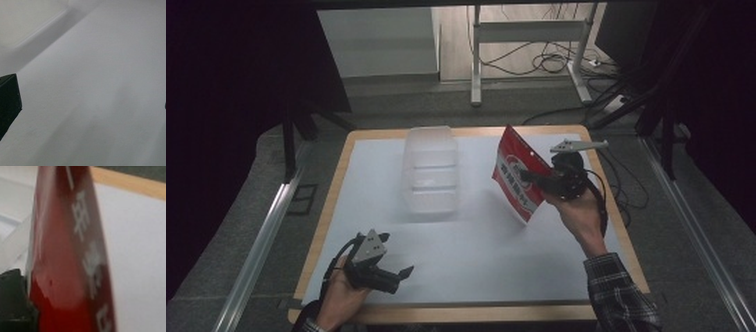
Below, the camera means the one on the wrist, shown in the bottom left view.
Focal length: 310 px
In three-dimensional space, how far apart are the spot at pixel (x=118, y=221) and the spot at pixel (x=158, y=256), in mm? 69
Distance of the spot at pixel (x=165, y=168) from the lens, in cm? 164.3
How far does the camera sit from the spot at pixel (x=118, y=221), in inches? 15.8
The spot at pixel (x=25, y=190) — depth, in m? 0.362
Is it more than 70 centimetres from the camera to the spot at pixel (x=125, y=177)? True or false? false
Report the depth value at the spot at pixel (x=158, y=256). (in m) 0.359
